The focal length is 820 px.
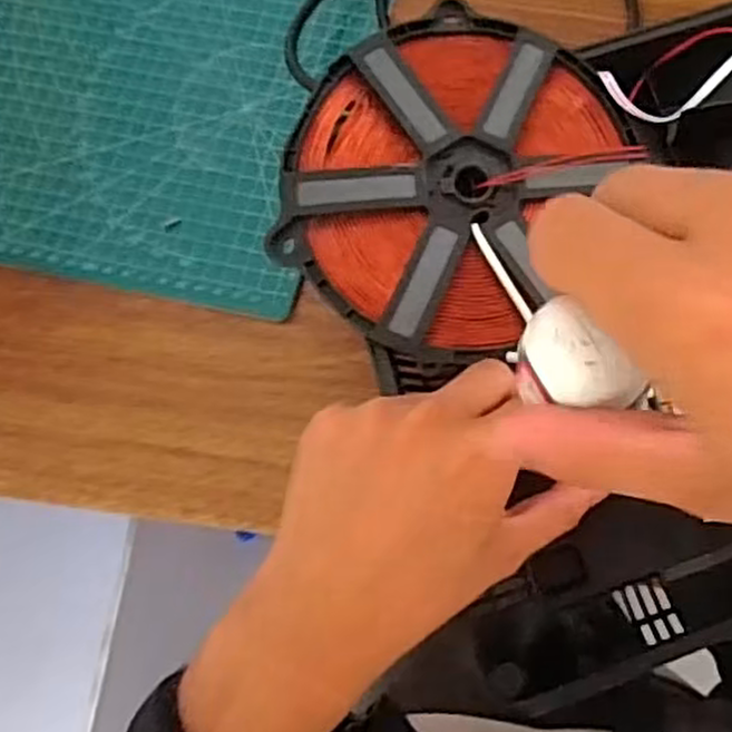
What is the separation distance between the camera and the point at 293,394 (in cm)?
42.8

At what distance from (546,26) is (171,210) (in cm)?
23.0

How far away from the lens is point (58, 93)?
0.501 meters

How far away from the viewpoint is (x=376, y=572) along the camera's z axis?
11.20 inches

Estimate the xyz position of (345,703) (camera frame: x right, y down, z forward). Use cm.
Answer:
(-0.2, 10.9, 28.6)

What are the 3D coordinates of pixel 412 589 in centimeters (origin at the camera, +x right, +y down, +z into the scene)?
(1.9, 7.4, 28.3)

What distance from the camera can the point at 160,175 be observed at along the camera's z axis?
1.546 ft

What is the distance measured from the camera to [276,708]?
281 millimetres

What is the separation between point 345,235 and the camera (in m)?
0.367

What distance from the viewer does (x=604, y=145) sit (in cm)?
36.5

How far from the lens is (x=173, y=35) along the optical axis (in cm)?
49.5

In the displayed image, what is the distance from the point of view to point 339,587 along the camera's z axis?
0.935ft

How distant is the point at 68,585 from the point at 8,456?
1.706 ft

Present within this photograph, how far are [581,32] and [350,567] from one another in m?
0.324

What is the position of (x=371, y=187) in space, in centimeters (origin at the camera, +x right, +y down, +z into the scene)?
(0.6, -8.0, 36.7)
